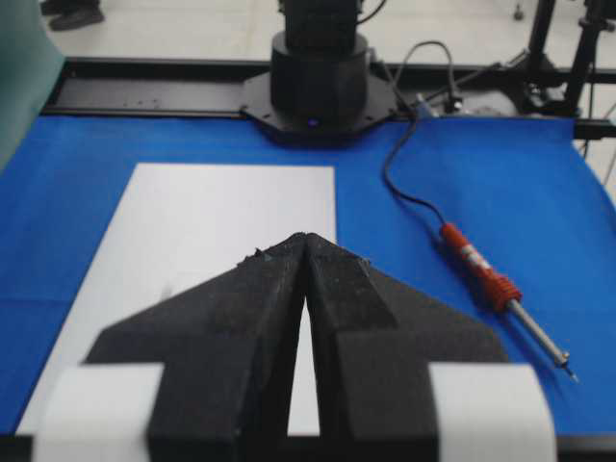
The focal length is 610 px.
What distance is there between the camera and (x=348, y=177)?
0.677 m

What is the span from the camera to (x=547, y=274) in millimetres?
537

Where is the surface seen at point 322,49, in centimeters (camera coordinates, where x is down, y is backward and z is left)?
(-20.7, -71.3, -3.0)

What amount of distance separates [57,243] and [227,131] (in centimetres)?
28.0

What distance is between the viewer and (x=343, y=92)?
0.728 m

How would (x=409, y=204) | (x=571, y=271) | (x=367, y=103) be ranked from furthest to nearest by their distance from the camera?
(x=367, y=103)
(x=409, y=204)
(x=571, y=271)

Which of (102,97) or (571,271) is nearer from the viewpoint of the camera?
(571,271)

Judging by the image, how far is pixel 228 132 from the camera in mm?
769

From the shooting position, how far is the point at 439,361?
72 mm

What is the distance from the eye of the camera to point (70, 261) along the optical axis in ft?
1.792

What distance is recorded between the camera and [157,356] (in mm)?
73

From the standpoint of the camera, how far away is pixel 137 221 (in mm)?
597

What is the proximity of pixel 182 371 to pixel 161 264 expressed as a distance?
1.580ft

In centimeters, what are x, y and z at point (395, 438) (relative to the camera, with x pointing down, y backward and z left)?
(2.2, -6.4, -1.0)

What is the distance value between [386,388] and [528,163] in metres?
0.696

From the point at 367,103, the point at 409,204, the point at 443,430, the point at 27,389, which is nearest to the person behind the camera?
the point at 443,430

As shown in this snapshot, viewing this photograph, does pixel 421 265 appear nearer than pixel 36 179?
Yes

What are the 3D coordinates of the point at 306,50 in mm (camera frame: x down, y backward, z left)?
(-206, -715, -11)

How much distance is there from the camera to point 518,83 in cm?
86.4

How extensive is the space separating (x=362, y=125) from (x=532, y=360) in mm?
373

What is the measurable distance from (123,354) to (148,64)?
0.895 meters

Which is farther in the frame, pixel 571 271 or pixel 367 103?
pixel 367 103
